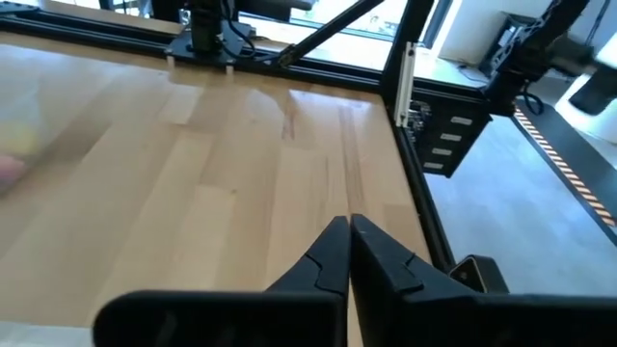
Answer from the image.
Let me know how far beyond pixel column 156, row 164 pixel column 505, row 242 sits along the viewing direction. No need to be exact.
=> The gap is 110 centimetres.
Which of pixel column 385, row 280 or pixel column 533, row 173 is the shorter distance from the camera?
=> Pixel column 385, row 280, by the look of it.
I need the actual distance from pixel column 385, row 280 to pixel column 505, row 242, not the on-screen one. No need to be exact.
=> Approximately 173 centimetres.
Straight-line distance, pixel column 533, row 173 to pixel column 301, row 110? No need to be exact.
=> Roughly 207 centimetres in a straight line.
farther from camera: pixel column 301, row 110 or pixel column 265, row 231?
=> Pixel column 301, row 110 is deeper.
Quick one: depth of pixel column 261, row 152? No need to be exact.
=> 45 centimetres.
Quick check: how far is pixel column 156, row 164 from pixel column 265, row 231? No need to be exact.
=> Looks like 17 centimetres.
